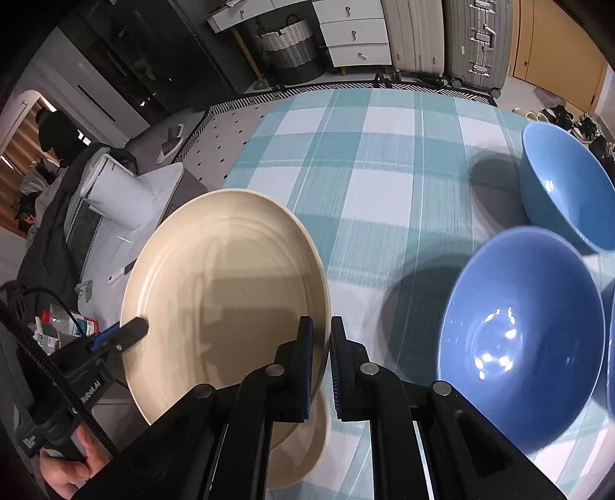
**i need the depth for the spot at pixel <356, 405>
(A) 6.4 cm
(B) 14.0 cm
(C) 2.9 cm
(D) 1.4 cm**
(A)

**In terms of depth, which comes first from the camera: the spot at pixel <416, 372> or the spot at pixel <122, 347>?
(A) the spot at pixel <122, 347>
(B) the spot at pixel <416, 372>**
(A)

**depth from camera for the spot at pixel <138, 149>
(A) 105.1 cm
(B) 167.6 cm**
(B)

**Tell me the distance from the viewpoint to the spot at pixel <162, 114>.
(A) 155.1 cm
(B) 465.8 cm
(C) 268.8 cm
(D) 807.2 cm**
(A)

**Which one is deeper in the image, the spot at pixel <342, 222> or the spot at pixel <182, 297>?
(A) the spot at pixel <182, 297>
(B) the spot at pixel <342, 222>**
(B)

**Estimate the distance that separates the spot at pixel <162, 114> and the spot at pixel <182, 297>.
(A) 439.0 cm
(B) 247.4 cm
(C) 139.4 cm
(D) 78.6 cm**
(B)

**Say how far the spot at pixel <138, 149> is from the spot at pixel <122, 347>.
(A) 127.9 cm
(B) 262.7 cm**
(B)

